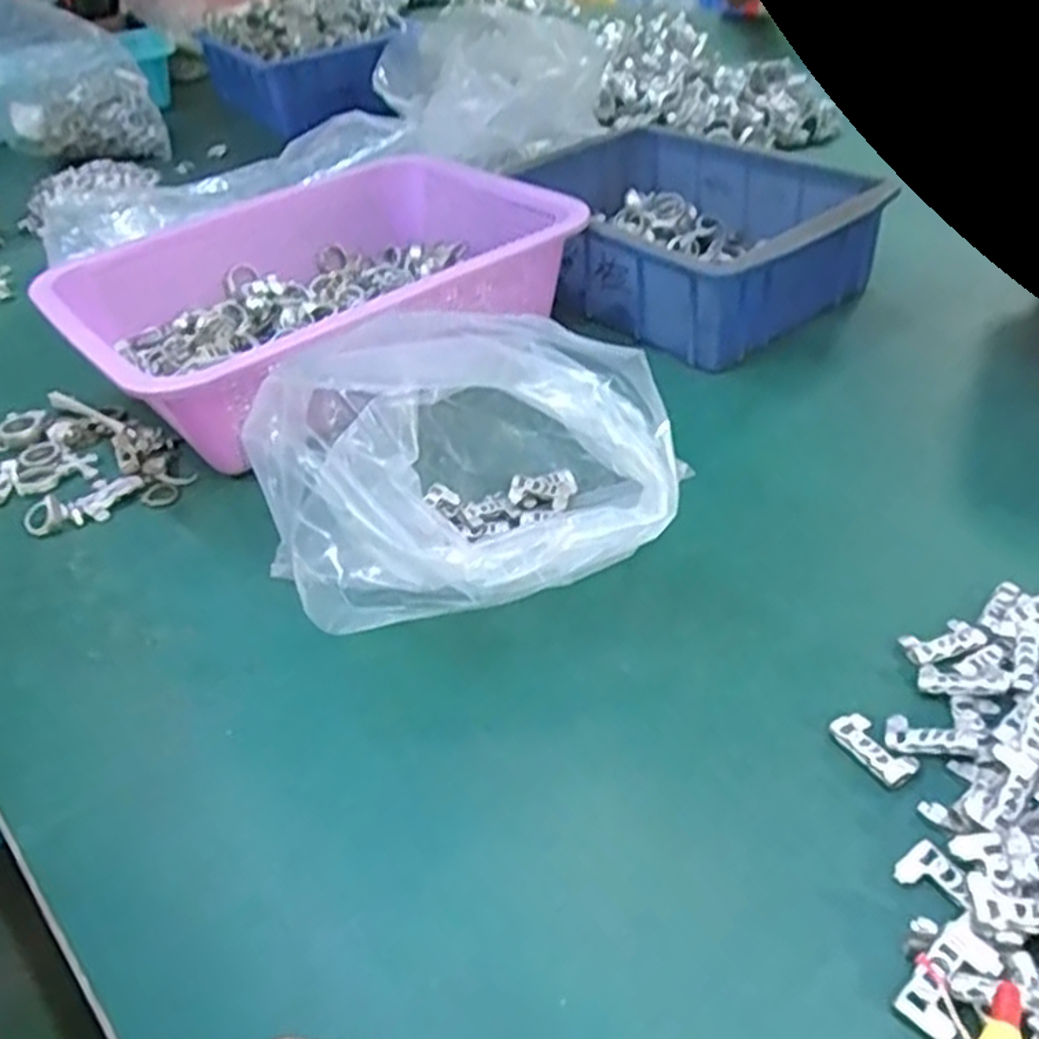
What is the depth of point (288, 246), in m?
0.548
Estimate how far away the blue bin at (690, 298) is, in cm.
62.7
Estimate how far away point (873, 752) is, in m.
0.320
